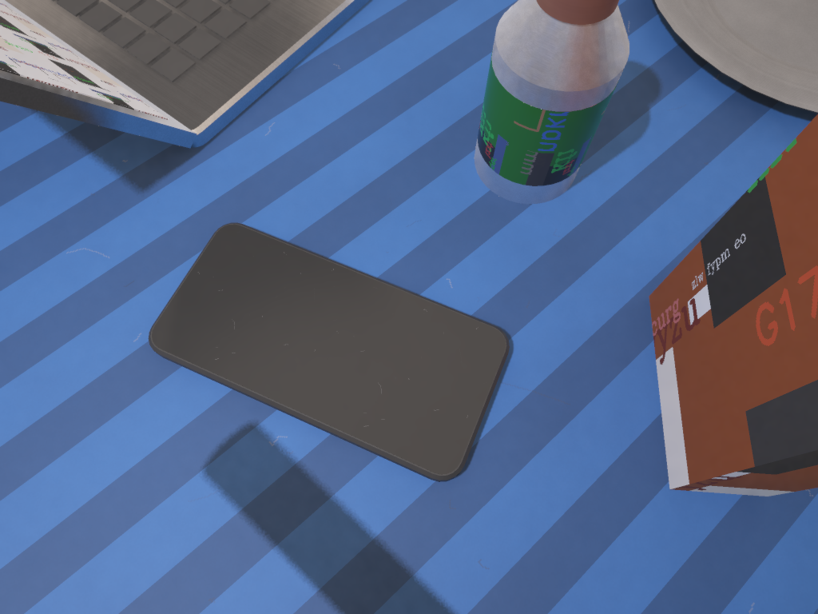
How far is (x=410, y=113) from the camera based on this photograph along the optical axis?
30.6 cm

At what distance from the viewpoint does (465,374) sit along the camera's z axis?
9.46 inches

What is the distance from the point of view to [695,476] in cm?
21.0

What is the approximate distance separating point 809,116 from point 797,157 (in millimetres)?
187

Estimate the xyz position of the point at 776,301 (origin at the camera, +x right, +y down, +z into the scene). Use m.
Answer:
(0.107, -0.002, 0.169)

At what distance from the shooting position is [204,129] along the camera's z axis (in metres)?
0.288

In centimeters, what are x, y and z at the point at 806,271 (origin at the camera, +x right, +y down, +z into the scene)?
(10.7, -1.0, 15.7)

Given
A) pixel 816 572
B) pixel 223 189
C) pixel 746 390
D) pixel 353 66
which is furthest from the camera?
pixel 353 66

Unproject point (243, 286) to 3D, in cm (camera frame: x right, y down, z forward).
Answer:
(-7.3, -0.9, 25.6)

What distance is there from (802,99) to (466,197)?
17.9 cm

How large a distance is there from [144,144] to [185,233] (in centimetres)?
6.0

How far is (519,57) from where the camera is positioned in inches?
8.52

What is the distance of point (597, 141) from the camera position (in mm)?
300

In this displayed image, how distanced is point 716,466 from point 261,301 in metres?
0.187

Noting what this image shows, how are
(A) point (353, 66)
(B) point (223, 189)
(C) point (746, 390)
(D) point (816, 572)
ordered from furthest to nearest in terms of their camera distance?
(A) point (353, 66)
(B) point (223, 189)
(D) point (816, 572)
(C) point (746, 390)

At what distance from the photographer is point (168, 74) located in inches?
11.75

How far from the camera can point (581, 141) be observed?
0.815 ft

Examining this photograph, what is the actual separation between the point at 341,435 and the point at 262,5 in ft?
0.787

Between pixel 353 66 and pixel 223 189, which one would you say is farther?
pixel 353 66

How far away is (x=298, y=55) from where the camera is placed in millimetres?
314

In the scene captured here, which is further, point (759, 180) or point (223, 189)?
point (223, 189)

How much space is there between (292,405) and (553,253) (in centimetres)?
13.7
